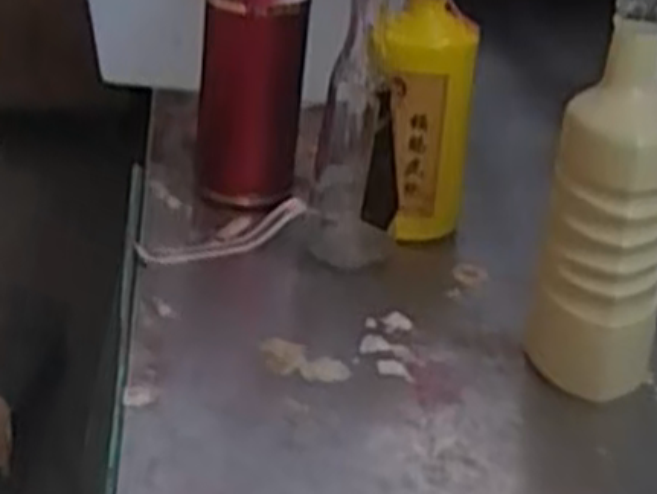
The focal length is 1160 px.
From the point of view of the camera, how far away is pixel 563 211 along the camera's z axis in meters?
0.673

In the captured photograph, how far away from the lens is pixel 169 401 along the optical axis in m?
0.670

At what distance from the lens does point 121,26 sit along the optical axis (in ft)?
3.088

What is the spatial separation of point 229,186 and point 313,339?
0.193m

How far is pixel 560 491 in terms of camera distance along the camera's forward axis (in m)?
0.631

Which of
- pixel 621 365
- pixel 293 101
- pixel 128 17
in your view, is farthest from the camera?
pixel 128 17

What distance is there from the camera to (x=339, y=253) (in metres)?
0.802

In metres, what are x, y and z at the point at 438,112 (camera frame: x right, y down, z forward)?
(0.076, -0.093, 0.798)

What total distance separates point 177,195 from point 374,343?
220 millimetres

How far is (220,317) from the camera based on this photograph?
755 millimetres

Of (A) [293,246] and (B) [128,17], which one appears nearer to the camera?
(A) [293,246]

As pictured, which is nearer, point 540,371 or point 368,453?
point 368,453

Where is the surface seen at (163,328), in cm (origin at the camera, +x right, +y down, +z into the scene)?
(-10.2, 5.0, 72.9)

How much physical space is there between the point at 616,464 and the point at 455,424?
92 millimetres

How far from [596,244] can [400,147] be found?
0.552ft

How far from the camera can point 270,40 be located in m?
0.753

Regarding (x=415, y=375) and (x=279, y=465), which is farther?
(x=415, y=375)

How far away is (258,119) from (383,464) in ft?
0.944

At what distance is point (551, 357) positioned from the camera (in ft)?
2.359

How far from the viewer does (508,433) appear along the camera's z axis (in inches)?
26.71

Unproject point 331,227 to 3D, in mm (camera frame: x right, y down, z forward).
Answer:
(2, -13, 810)

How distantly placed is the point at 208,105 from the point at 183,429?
0.280 metres

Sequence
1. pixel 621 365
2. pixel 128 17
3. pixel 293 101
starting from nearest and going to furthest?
pixel 621 365 → pixel 293 101 → pixel 128 17
